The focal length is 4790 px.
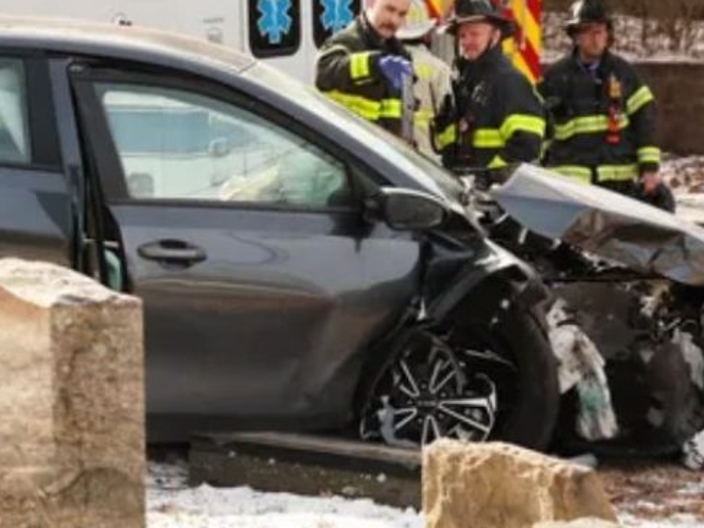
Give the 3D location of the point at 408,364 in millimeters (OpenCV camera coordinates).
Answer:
(177, 312, 14909)

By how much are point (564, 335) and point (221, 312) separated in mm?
1291

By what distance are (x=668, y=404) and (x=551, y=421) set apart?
629mm

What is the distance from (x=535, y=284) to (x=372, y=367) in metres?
0.59

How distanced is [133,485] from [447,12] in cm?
2048

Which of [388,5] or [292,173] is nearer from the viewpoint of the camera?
[292,173]

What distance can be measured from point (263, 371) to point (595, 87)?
24.9ft

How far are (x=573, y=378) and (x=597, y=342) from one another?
413 mm

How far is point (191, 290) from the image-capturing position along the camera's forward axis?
14.5 m

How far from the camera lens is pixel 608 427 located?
1538cm

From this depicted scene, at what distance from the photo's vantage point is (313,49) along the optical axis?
90.6 feet

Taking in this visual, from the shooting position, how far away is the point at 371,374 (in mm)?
14841

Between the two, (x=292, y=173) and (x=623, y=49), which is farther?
(x=623, y=49)

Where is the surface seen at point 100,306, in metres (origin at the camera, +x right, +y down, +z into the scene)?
(-0.53, 0.09, 10.08)

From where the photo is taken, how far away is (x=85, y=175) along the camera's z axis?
14.7m

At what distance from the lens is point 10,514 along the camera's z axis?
33.8 ft

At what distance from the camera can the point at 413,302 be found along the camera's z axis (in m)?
14.9

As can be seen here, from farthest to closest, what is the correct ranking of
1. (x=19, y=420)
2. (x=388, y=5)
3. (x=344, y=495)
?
(x=388, y=5) → (x=344, y=495) → (x=19, y=420)

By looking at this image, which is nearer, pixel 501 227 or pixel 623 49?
pixel 501 227

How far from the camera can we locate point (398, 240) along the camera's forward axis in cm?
1489

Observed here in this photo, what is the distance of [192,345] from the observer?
14.5m

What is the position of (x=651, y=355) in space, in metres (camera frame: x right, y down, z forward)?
(0.97, 0.30, 15.53)

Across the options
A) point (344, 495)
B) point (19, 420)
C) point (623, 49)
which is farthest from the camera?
point (623, 49)
